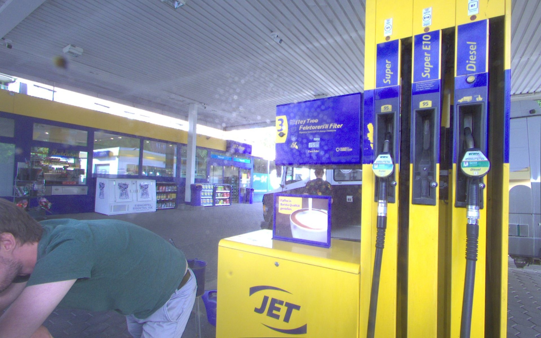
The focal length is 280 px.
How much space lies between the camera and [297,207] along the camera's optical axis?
18.7 feet

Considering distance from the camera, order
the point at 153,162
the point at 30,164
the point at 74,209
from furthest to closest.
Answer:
the point at 153,162 > the point at 74,209 > the point at 30,164

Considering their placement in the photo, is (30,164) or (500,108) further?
(30,164)

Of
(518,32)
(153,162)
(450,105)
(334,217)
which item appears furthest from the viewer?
(153,162)

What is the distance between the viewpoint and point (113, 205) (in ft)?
31.1

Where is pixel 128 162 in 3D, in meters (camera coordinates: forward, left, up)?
(15.78, 8.10, 0.62)

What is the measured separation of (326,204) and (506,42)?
155 inches

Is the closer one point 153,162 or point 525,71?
point 525,71

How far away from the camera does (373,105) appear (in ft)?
4.60

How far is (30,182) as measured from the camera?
25.7ft

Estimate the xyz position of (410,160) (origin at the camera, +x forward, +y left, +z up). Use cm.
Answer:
(131, -66, 6)

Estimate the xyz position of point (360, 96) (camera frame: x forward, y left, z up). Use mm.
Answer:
(1201, -389, 326)

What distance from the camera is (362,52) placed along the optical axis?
117 centimetres

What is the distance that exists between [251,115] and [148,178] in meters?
5.82

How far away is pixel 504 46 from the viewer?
39.8 inches

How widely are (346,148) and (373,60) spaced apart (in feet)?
1.67

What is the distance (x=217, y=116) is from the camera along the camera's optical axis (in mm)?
14759

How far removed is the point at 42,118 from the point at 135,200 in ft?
12.1

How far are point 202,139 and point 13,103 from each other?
7.19 m

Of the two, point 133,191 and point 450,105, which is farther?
point 133,191

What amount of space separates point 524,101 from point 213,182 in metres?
14.6

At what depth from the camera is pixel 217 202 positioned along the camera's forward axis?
14.4 meters

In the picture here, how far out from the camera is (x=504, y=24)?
3.35ft
